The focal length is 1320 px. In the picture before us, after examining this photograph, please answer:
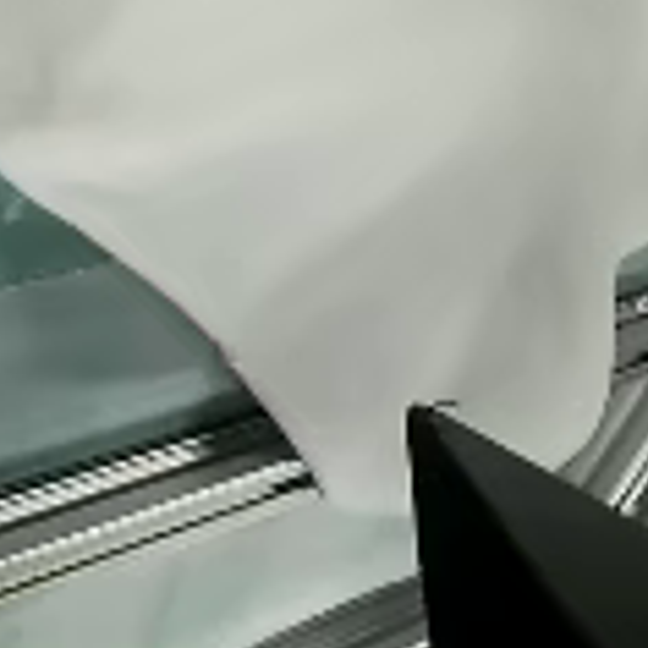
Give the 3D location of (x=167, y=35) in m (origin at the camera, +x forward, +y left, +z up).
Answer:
(0.210, 0.025, 0.047)

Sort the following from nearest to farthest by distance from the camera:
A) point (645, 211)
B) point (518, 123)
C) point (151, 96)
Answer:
point (151, 96) → point (518, 123) → point (645, 211)

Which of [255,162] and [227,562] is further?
[227,562]

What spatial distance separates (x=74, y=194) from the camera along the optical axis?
8.48 inches

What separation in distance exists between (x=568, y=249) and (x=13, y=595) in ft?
0.527

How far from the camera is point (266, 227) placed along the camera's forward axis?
0.857ft

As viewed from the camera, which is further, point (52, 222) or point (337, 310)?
point (337, 310)

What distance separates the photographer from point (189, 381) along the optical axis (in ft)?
0.939

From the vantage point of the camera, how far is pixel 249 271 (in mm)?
268

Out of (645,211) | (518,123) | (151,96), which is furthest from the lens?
(645,211)

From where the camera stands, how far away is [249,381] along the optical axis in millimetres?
290

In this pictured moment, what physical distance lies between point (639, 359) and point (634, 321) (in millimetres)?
36

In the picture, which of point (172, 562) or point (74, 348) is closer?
point (74, 348)

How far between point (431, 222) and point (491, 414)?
0.076 metres

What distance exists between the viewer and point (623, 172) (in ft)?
1.108

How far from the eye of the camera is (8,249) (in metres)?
0.221

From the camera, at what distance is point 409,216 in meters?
0.290

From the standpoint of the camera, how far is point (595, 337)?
0.362 meters

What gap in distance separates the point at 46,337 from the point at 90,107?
0.053 m

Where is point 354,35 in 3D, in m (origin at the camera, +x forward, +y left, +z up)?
(0.238, -0.006, 0.052)

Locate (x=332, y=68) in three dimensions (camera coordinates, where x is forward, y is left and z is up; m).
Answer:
(0.241, -0.002, 0.047)

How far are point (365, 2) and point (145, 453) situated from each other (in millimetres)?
116

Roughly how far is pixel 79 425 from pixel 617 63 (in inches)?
5.67
